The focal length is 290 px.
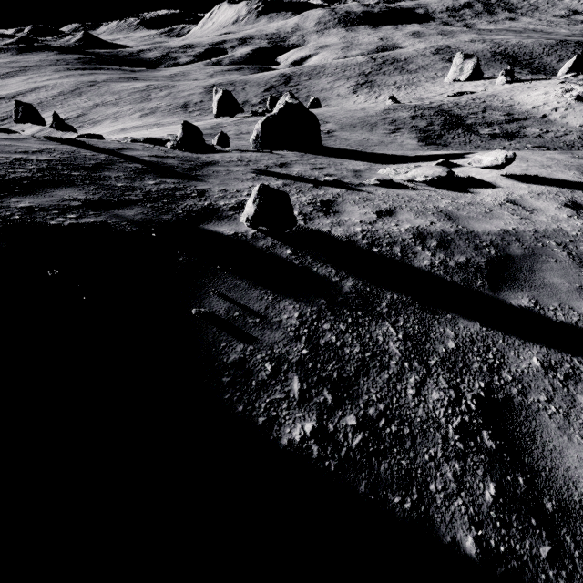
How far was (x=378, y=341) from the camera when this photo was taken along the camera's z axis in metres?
2.61

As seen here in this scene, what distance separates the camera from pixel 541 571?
1511mm

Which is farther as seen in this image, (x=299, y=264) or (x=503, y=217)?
(x=503, y=217)

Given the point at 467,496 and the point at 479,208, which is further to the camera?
the point at 479,208

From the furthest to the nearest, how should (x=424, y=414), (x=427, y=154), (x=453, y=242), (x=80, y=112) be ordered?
(x=80, y=112), (x=427, y=154), (x=453, y=242), (x=424, y=414)

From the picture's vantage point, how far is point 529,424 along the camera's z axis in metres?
2.14

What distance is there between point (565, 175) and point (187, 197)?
31.4 ft

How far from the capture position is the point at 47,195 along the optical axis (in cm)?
372

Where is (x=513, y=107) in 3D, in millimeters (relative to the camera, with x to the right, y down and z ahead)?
(20058, -16681, 26359)

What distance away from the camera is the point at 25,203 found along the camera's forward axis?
3.38m

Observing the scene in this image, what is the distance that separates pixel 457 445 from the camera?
6.49 feet

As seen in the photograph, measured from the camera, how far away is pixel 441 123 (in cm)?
2116

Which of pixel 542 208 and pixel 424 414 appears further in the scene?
pixel 542 208

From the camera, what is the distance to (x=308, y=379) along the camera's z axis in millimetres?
2238

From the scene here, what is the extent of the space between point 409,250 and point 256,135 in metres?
10.3

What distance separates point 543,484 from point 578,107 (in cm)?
3513

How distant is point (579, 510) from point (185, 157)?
30.1 feet

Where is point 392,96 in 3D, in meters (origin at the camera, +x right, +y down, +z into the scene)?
(13.20, -25.62, 38.22)

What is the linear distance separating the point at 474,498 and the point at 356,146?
15.3 m

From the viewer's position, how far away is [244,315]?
8.71 ft

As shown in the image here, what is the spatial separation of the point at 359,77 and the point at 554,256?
3258 inches

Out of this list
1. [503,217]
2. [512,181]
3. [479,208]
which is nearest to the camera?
[503,217]

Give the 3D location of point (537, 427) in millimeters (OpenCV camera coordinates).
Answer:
(1796, 993, 2125)
